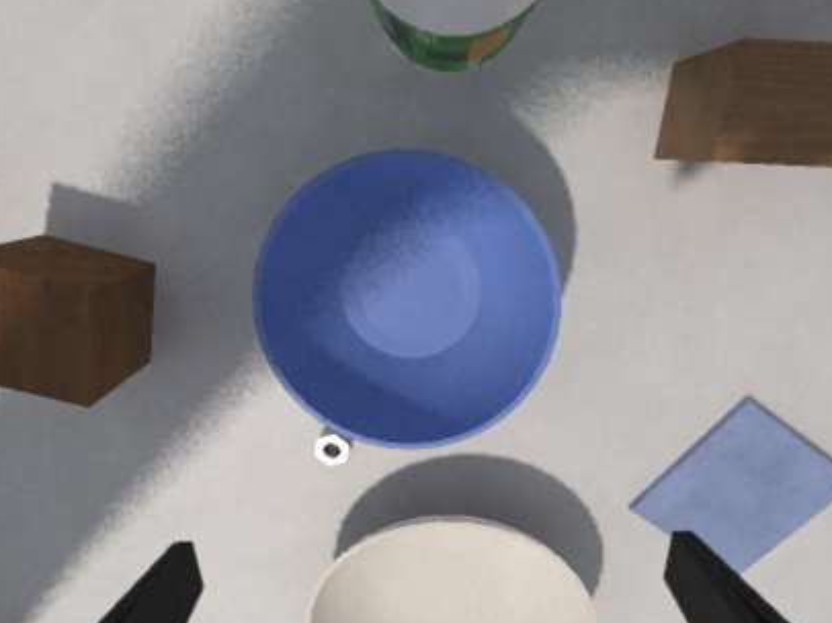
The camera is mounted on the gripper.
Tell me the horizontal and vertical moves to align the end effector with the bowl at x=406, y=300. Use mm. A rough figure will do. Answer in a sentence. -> Move 9 millimetres left and 16 millimetres up.
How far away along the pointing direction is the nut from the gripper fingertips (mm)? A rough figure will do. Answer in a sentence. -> The nut is 156 millimetres ahead.
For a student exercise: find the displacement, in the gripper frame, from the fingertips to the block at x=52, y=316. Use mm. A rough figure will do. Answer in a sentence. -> Move the gripper 145 millimetres left, 21 millimetres up and 110 millimetres forward.
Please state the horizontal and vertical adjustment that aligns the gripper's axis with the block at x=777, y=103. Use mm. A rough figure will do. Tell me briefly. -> 109 millimetres right and 93 millimetres up.
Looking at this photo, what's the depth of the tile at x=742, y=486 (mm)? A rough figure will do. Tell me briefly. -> 277 millimetres, roughly.
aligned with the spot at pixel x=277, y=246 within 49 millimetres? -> No.
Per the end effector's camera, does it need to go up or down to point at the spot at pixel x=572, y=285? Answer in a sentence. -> The gripper should go up.
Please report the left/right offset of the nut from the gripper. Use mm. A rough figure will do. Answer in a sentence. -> It comes to 50 millimetres left.
